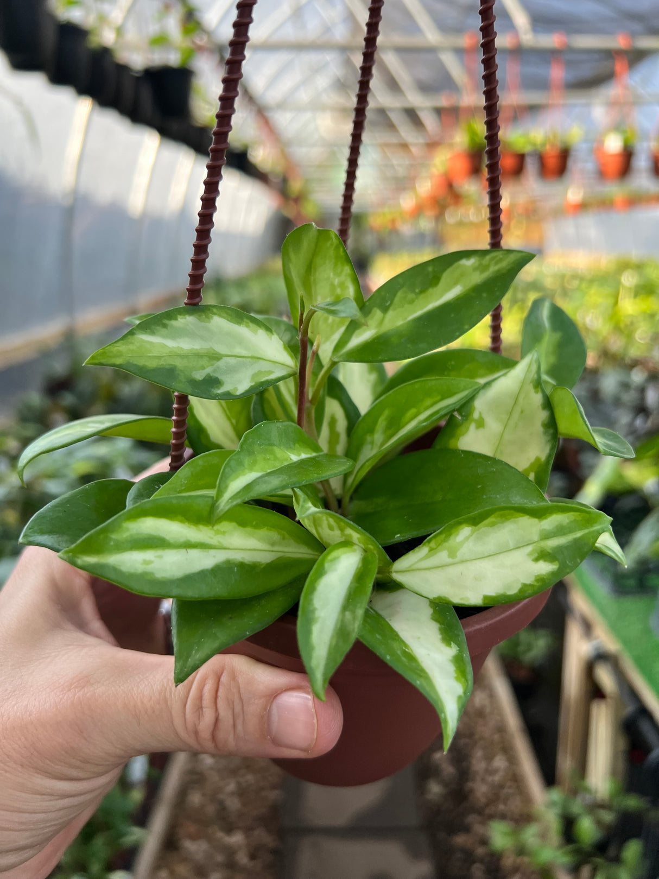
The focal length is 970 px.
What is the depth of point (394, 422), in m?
0.29
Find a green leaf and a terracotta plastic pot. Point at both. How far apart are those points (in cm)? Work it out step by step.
Green leaf: at (196, 549), depth ~ 25.0 cm
Terracotta plastic pot: at (380, 698), depth ~ 28.2 cm
Offset across the image ~ 6.8 cm
Depth offset = 28.2 - 25.0 = 3.2 cm
Straight-line distance = sqrt(offset across the image**2 + depth offset**2) = sqrt(6.8**2 + 3.2**2) = 7.5 cm
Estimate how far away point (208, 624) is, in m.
0.25
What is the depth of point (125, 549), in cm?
24.0
